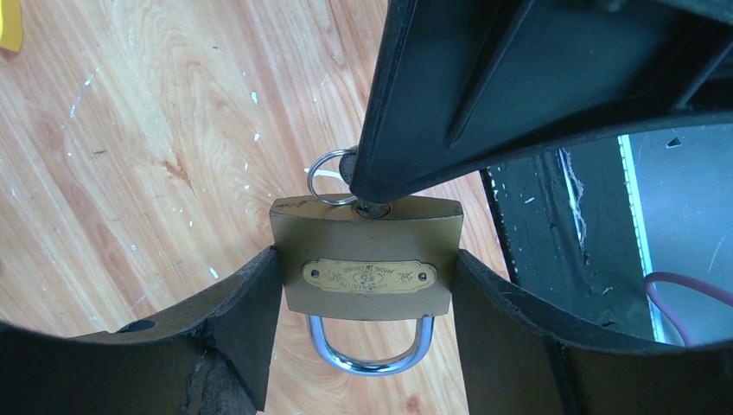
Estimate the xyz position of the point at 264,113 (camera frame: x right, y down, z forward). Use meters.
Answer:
(-0.074, -0.066, 0.252)

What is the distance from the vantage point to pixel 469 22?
77 mm

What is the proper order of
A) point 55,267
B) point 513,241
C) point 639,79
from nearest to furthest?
point 639,79 → point 55,267 → point 513,241

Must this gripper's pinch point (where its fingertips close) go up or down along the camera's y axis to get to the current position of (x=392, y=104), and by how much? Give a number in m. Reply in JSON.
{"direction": "up", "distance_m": 0.044}

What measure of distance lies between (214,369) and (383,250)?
68 mm

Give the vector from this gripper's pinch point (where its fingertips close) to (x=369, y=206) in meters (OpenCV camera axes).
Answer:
(0.000, -0.019, -0.021)

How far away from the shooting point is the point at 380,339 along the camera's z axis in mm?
301

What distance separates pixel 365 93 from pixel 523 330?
0.716ft

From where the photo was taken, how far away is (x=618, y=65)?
0.253 ft

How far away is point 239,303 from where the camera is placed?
90mm

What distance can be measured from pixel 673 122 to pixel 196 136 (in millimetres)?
249

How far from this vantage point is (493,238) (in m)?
0.305

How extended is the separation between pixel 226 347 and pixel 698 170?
41.5 cm

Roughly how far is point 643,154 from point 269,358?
1.129ft

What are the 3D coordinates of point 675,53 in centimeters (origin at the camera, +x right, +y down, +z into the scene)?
(5.9, -3.1, 7.3)

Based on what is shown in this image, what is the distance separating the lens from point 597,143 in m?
0.305

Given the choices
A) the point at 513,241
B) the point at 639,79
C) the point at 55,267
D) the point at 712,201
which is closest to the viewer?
the point at 639,79

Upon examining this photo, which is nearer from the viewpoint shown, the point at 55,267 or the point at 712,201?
the point at 55,267

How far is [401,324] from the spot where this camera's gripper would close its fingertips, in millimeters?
172

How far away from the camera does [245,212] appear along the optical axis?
0.261m

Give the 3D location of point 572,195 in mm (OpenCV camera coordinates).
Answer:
(166, -13, 310)

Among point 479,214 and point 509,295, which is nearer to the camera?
point 509,295

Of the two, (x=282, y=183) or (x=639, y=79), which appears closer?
(x=639, y=79)

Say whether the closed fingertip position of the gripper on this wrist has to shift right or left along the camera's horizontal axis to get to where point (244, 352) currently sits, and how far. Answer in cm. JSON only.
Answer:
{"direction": "left", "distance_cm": 3.1}

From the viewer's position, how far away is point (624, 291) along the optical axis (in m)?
0.339

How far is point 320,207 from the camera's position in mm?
129
